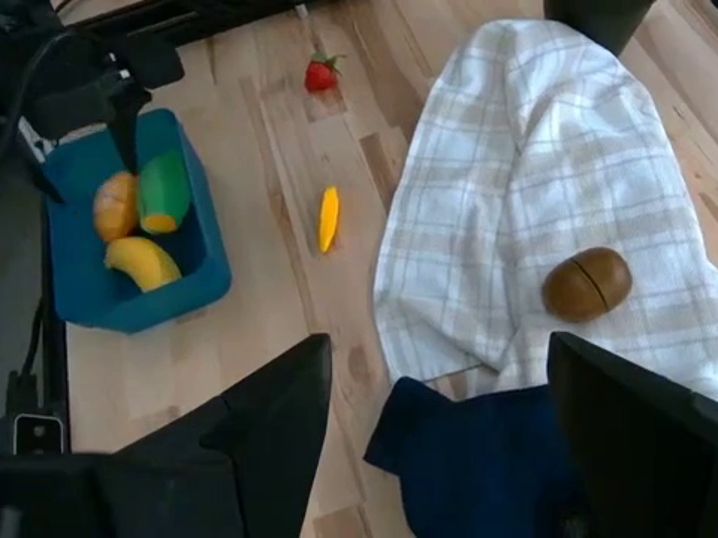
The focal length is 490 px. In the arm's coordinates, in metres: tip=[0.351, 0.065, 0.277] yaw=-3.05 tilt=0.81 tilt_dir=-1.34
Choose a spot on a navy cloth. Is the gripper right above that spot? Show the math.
Navy cloth: pixel (474, 450)
Where the gripper would land: (467, 447)
Offset right in the image ≈ 0.005 m
Offset up in the image ≈ -0.002 m
Image right, in the arm's axes = (cos(yaw), sin(yaw)) = (cos(-3.05), sin(-3.05)) = (-0.996, -0.091)
Image up, in the arm's axes = (-sin(yaw), cos(yaw)) = (0.091, -0.996)
Move = offset right × image right + offset up × image up = 0.005 × (-0.996, -0.091) + (-0.002) × (0.091, -0.996) = (-0.005, 0.002) m
New position = tip + move = (0.351, 0.065) + (-0.005, 0.002) = (0.346, 0.067) m
Distance to move = √((-0.005)² + 0.002²) = 0.005 m
Lined up (within 0.02 m)? 0.005 < 0.02, so yes
